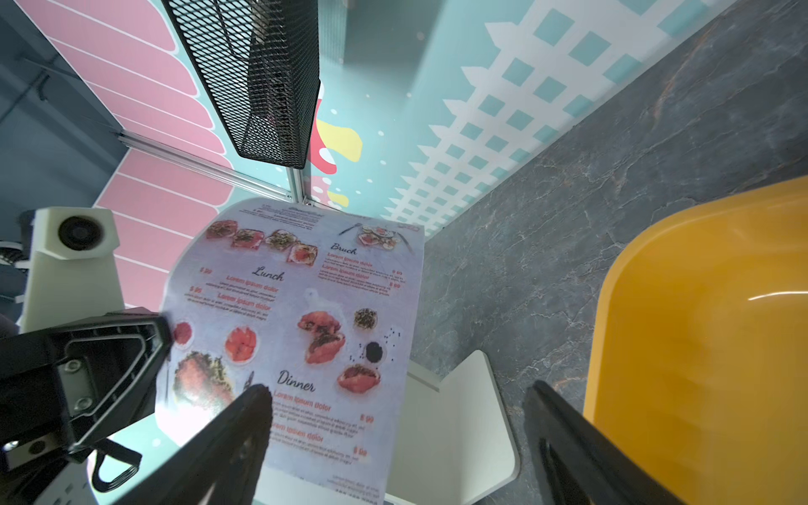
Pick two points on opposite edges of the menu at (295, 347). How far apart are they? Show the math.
Actual size ≈ 12.7 cm
Opposite edges: (170, 324), (406, 369)
Apparent size = √((406 − 170)² + (369 − 324)²) = 240 px
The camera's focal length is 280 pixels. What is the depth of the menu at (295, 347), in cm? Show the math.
Depth = focal length × actual size / apparent size = 280 × 12.7 / 240 = 14.8 cm
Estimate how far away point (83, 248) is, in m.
0.19
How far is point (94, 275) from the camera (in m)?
0.19
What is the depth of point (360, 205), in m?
0.87
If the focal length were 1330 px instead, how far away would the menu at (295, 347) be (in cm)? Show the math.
Depth = focal length × actual size / apparent size = 1330 × 12.7 / 240 = 70.4 cm
